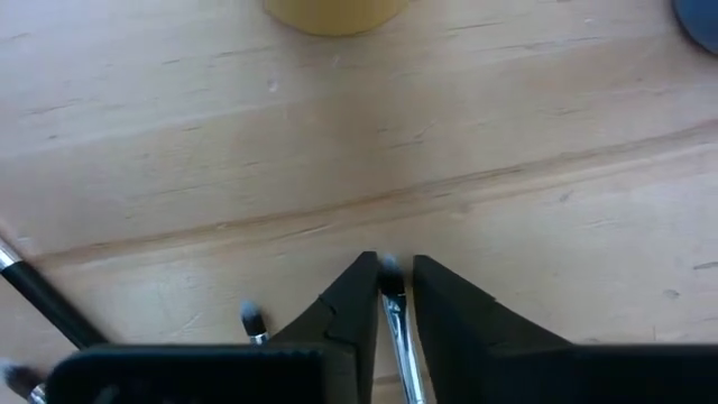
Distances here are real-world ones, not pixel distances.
The distance of the point at (x=598, y=315) from the point at (x=560, y=116) is about 2.3 inches.
From the lens, the point at (x=366, y=222) is about 4.1 inches away.
The point at (x=390, y=100) is at a depth of 3.9 inches.
By my estimate, the point at (x=449, y=246) is 4.1 inches from the camera.
